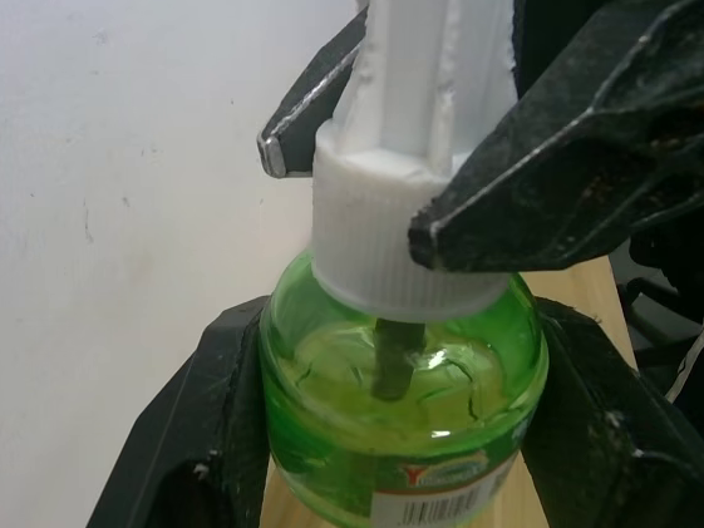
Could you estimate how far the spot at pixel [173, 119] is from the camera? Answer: 0.298 m
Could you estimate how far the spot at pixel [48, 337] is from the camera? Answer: 0.217 m
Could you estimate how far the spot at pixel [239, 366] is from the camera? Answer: 0.068 m
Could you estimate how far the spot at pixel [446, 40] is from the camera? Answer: 0.053 m
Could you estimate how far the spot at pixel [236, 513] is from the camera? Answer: 0.062 m
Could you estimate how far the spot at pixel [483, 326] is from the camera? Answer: 0.066 m
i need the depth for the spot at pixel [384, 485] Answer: 0.067 m
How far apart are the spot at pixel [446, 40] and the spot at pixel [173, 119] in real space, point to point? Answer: 0.280 m
